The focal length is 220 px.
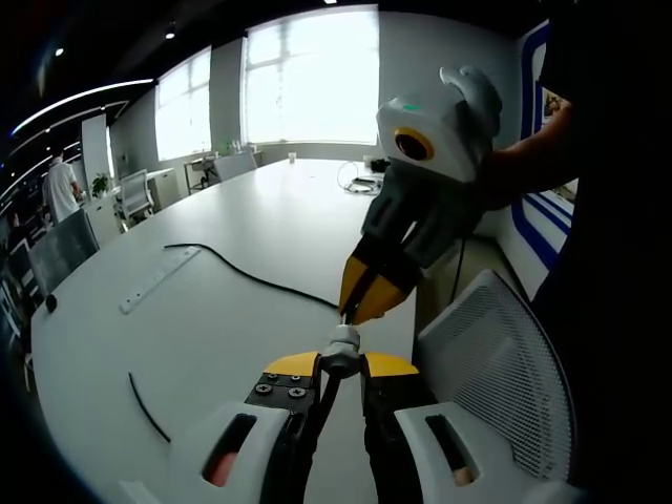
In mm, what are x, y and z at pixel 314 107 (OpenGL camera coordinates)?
(-301, 1760, -2233)

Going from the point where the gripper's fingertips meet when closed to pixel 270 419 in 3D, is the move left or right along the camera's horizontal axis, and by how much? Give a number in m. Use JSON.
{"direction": "left", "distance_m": 0.025}

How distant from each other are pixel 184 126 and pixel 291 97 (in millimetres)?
2327

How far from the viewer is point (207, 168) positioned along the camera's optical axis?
2672mm

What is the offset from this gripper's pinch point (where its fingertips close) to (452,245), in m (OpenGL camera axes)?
(0.074, 0.065, -0.025)

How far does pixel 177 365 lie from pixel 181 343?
0.05 metres

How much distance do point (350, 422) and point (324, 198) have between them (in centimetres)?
83.4

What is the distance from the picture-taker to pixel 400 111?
0.352 feet

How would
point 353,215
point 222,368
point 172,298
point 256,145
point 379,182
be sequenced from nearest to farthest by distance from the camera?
1. point 222,368
2. point 172,298
3. point 353,215
4. point 379,182
5. point 256,145

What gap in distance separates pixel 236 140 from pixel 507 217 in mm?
3619

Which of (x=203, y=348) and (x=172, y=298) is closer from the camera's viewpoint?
(x=203, y=348)

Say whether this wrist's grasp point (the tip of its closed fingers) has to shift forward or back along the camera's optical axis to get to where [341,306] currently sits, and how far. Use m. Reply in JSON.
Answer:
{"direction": "forward", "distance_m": 0.060}

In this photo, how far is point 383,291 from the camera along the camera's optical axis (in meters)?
0.16

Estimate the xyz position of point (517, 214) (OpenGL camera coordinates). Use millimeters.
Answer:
(1675, 378, -1584)

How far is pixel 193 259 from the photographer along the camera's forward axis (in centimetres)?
50.9

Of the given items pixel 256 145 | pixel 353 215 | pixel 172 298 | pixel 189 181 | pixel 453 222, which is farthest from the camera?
pixel 189 181

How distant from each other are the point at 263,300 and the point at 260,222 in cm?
38.6

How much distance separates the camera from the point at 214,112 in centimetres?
251.3

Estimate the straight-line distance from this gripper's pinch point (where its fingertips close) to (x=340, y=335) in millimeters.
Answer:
14

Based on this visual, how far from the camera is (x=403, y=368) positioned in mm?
89

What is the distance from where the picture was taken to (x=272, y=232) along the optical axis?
645 millimetres

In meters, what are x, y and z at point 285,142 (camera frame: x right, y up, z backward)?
(-0.682, 1.405, -2.472)

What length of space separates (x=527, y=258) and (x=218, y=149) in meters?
4.13

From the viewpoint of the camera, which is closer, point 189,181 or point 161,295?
point 161,295

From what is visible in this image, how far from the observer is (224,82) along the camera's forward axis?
224.2cm

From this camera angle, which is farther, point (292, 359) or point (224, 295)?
point (224, 295)

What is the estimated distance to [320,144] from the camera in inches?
93.17
